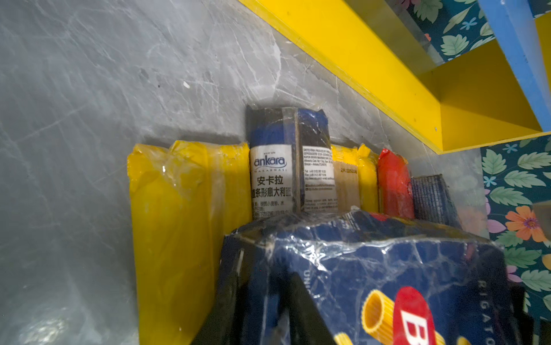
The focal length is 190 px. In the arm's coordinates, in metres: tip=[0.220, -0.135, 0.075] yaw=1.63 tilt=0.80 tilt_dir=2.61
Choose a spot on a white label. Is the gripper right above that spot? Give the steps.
White label: at (274, 167)
Going straight down, the gripper lands at: (262, 285)
Gap right in the image ~ 0.037 m
Gap up in the image ~ 0.067 m
Image right, in the arm's axes = (cos(yaw), sin(yaw)) = (cos(1.63), sin(1.63)) = (-0.059, 0.998)
Image up, in the arm's axes = (-sin(yaw), cos(yaw)) = (-0.998, -0.059)
Move = gap right * image right + gap up * image up = 0.037 * (-0.059, 0.998) + 0.067 * (-0.998, -0.059) = (-0.069, 0.033) m
Goal = tip + move = (0.220, -0.135) + (-0.069, 0.033) = (0.151, -0.102) m
Distance to move = sqrt((-0.069)**2 + 0.033**2) = 0.076 m
Lined up (within 0.02 m)? 0.076 >= 0.02, so no
